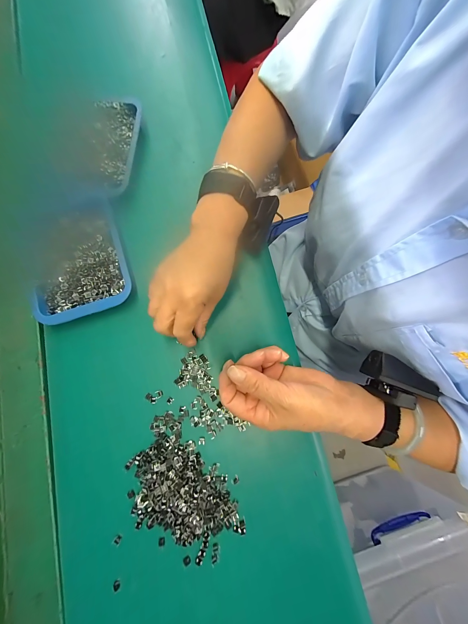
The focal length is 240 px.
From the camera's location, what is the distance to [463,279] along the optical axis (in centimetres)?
16.5

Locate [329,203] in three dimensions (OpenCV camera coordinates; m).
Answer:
(0.106, -0.121, 0.265)

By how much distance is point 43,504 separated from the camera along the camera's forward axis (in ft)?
0.846

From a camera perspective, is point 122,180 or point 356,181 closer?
point 356,181

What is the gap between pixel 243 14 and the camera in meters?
0.711

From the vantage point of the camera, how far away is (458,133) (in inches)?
5.94

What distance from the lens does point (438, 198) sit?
16.2 cm

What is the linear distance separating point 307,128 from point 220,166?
10.4 cm

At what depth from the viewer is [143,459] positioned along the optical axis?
0.267 meters

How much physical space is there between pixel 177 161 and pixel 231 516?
0.451 m

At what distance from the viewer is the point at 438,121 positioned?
161 millimetres

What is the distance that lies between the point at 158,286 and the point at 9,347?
8.24 inches

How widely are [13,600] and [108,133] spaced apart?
0.539 meters

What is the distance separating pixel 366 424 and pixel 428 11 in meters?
0.309

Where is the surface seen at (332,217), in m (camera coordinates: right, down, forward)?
(0.109, -0.105, 0.264)

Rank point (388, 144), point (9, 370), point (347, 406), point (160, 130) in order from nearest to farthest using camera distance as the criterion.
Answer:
1. point (388, 144)
2. point (347, 406)
3. point (9, 370)
4. point (160, 130)

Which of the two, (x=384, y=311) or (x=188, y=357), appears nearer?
(x=384, y=311)

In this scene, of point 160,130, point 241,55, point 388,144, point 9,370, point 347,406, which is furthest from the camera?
point 241,55

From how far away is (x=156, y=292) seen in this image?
0.817 feet

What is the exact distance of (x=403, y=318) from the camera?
20.6cm

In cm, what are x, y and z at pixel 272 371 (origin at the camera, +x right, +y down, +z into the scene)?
(4.3, 6.6, 26.6)

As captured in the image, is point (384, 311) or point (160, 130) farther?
point (160, 130)

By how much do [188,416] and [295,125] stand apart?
0.345 meters
